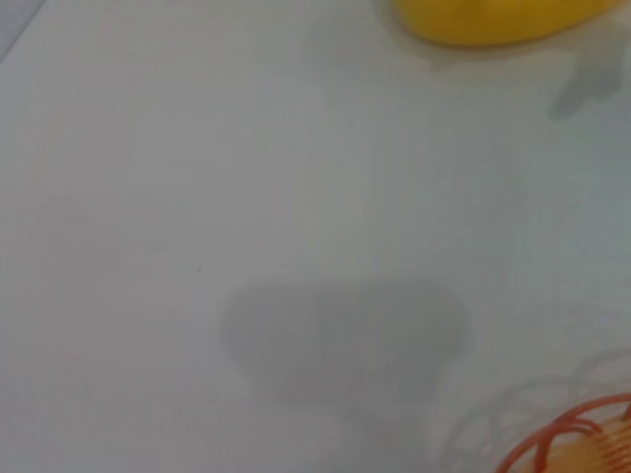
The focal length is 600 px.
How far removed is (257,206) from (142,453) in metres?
0.13

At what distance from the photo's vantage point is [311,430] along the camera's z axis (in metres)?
0.25

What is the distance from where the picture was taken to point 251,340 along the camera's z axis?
0.910 ft

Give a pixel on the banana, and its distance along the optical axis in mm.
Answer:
[493, 20], 328 mm

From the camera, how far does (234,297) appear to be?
29.1 cm

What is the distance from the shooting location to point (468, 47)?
1.153ft

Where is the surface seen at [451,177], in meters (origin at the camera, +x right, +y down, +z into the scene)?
(0.072, -0.031, 0.305)

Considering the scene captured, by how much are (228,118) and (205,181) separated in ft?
0.15

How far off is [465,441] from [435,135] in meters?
0.16

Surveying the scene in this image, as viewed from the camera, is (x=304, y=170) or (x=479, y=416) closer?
(x=479, y=416)

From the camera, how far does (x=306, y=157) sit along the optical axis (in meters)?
0.33

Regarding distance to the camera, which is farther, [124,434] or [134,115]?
[134,115]

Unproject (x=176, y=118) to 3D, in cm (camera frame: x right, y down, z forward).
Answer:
(-7.9, -7.2, 36.2)

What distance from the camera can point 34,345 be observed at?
297mm

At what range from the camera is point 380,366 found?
26.0 cm

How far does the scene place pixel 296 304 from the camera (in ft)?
0.93

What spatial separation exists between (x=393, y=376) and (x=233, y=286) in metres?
0.09

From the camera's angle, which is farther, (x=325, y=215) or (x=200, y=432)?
(x=325, y=215)
